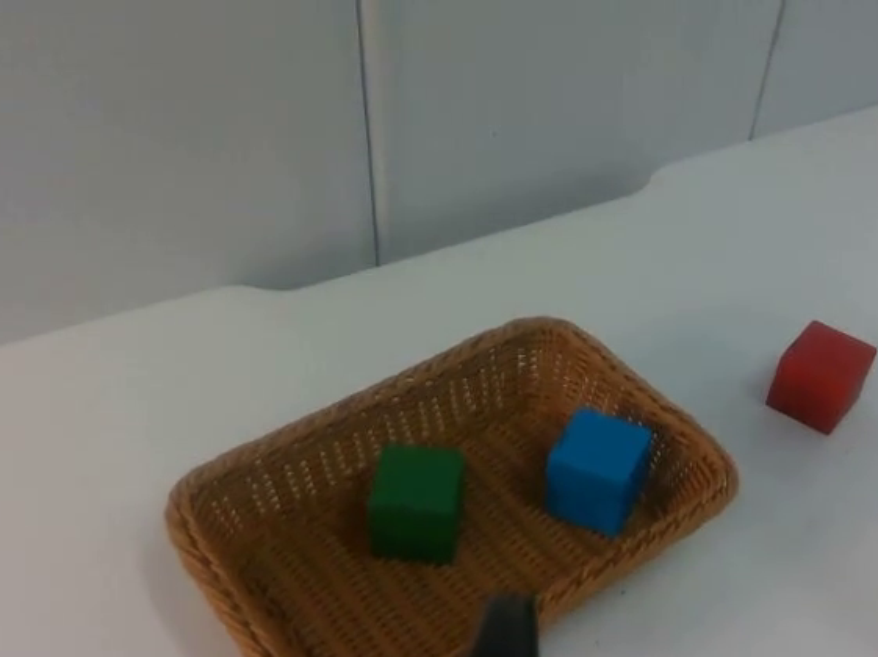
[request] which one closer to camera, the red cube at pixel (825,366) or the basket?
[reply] The basket.
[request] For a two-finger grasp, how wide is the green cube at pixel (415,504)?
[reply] Approximately 5.1cm.
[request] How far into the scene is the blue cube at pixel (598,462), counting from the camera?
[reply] Approximately 56.1cm.
